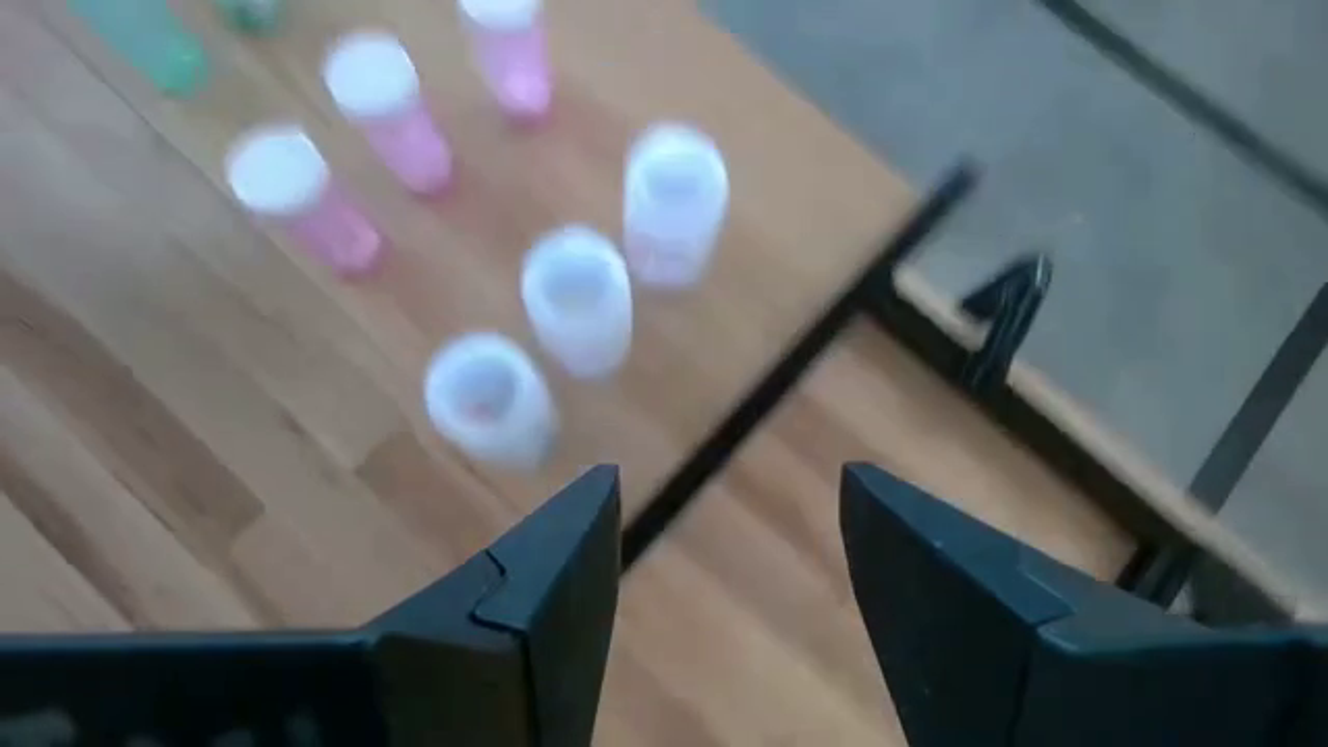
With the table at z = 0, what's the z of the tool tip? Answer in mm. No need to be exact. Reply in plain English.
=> The fingertips are 288 mm off the table.
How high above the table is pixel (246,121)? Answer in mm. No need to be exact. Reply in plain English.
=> Pixel (246,121) is 146 mm above the table.
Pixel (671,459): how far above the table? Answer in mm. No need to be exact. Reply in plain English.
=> Pixel (671,459) is 146 mm above the table.
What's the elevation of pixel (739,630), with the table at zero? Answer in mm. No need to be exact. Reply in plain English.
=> Measured up from the table, pixel (739,630) is at 0 mm.
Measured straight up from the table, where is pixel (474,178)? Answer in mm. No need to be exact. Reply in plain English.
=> Measured up from the table, pixel (474,178) is at 145 mm.
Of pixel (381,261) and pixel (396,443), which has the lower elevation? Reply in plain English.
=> Of pixel (381,261) and pixel (396,443), pixel (396,443) is lower.
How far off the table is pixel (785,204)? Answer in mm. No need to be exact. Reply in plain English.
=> Relative to the table, the height of pixel (785,204) is 147 mm.
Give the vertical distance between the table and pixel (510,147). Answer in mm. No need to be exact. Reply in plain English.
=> Pixel (510,147) is 145 mm above the table.
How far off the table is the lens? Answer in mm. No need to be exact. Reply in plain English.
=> The lens's height over the table is 397 mm.
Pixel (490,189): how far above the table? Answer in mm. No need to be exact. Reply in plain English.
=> Relative to the table, the height of pixel (490,189) is 145 mm.
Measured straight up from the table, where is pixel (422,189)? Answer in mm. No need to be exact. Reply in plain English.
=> Measured up from the table, pixel (422,189) is at 148 mm.
